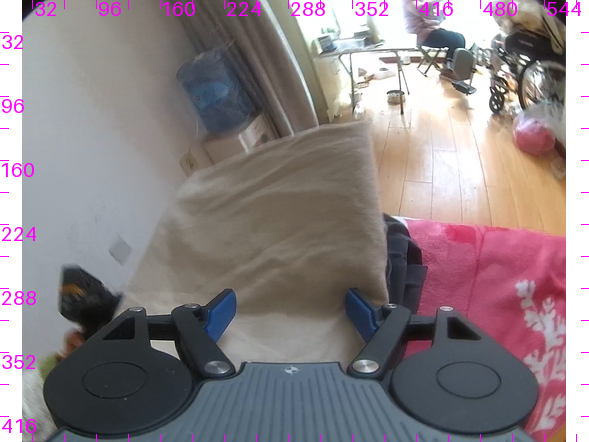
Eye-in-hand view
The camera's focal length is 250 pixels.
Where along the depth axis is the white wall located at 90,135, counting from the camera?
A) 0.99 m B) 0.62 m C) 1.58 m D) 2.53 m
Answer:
B) 0.62 m
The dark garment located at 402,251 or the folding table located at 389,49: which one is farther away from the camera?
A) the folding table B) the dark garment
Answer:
A) the folding table
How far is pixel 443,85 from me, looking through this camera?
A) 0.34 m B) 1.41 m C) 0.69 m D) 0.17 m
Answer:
B) 1.41 m
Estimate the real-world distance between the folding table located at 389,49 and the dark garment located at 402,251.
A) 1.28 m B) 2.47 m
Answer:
A) 1.28 m
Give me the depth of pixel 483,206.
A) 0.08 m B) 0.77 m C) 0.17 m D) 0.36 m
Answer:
B) 0.77 m
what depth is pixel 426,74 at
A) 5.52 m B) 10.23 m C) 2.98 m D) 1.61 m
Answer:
D) 1.61 m
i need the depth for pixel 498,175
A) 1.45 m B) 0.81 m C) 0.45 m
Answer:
B) 0.81 m
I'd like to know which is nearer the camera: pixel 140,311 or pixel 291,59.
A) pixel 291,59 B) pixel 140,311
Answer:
B) pixel 140,311
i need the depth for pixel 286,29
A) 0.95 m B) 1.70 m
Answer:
A) 0.95 m
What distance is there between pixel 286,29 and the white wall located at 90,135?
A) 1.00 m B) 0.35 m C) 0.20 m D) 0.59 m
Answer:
A) 1.00 m
